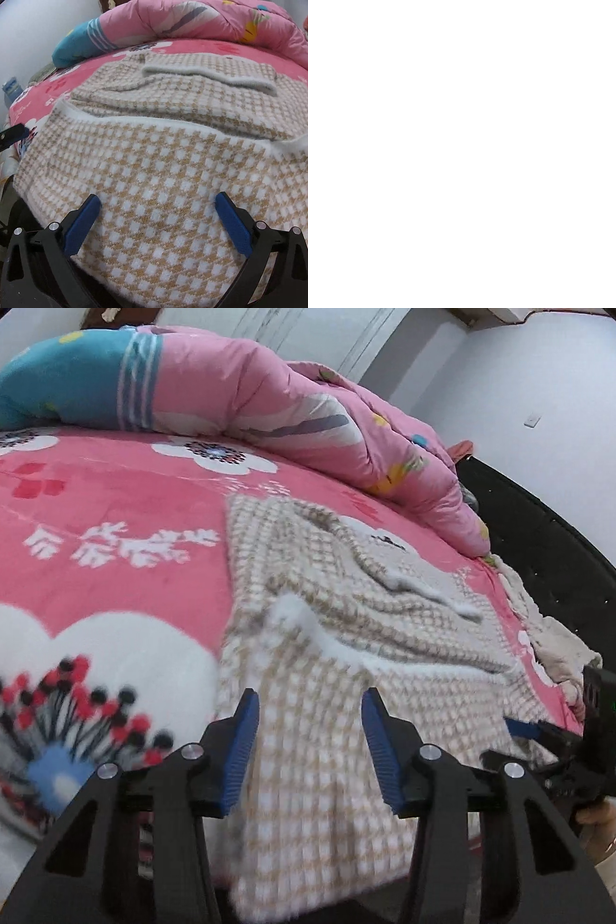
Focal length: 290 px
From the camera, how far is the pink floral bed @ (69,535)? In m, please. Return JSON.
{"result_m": 0.18}
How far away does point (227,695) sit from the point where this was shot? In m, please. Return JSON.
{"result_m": 0.16}
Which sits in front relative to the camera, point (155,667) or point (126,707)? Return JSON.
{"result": "point (126,707)"}
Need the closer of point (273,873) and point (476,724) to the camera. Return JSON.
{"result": "point (273,873)"}
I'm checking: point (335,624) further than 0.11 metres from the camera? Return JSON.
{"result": true}
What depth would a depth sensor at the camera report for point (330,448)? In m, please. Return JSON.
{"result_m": 0.64}
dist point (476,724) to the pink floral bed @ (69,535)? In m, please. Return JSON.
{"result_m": 0.40}
